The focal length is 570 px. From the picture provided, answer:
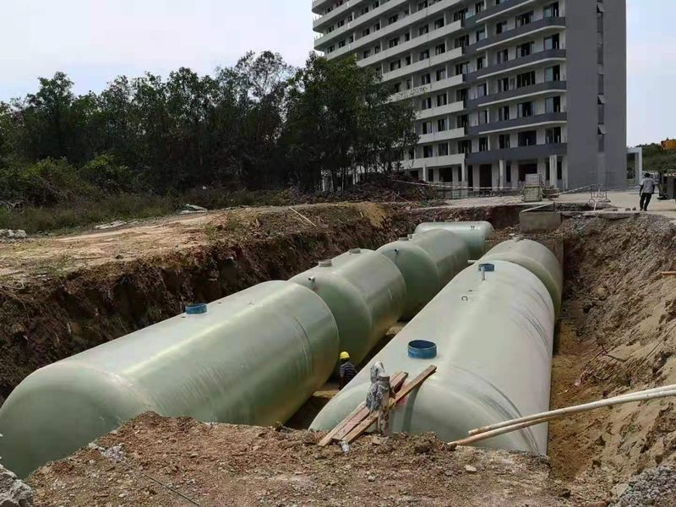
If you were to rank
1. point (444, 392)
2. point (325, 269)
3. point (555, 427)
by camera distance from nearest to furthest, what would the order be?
1. point (444, 392)
2. point (555, 427)
3. point (325, 269)

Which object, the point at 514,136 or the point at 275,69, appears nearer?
the point at 275,69

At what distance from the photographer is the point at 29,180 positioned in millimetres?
23375

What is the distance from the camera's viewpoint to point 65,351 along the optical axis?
9.10 metres

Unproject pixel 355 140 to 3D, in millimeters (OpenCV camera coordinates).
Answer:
(1102, -7176, 36375)

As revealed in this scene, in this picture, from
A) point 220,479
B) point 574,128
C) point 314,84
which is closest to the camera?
point 220,479

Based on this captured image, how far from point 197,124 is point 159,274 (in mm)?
24812

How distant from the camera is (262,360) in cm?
738

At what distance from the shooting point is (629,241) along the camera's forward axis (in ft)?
50.3

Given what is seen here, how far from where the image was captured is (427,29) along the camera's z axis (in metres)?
60.3

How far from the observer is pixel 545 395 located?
22.8ft

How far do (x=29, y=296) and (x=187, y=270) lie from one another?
362 centimetres

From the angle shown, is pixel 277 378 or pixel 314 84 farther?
pixel 314 84

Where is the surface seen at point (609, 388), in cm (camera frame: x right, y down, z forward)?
(407, 202, 857)

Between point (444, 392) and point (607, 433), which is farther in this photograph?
point (607, 433)

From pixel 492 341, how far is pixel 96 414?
4.34 metres

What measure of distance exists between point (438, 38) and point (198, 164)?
33587mm

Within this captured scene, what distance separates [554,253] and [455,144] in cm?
4160

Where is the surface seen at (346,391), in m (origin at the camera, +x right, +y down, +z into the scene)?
(0.09, 1.35, 5.57)

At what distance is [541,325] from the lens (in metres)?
8.92

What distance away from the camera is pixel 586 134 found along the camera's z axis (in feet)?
155

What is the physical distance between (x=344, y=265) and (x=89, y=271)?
4752mm

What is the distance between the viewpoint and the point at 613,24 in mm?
49125
